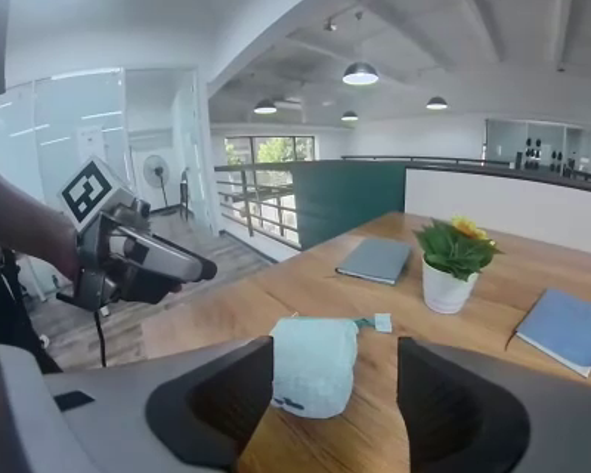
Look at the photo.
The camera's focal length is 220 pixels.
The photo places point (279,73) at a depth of 3.99 m.
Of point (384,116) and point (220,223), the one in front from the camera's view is point (220,223).
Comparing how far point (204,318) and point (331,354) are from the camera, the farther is point (204,318).
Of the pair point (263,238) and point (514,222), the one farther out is point (263,238).
